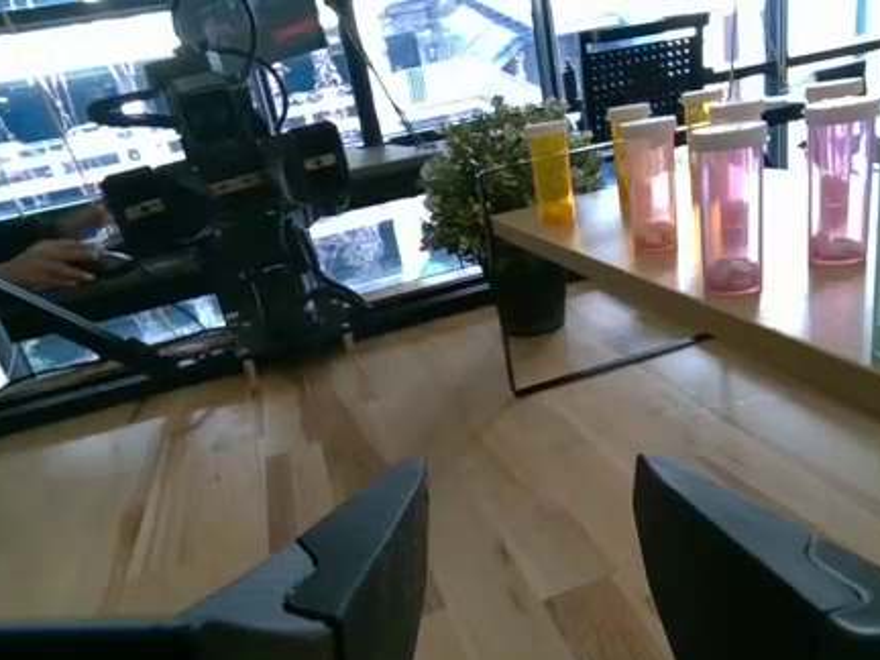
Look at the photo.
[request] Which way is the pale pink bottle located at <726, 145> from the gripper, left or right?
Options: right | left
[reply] right
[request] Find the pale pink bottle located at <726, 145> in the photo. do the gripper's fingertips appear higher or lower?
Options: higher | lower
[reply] lower
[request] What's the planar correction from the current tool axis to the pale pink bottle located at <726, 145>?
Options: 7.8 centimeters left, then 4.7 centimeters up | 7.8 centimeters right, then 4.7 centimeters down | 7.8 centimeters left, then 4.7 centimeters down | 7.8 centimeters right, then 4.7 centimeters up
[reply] 7.8 centimeters right, then 4.7 centimeters up
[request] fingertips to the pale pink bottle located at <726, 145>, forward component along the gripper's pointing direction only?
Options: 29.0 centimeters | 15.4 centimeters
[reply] 15.4 centimeters
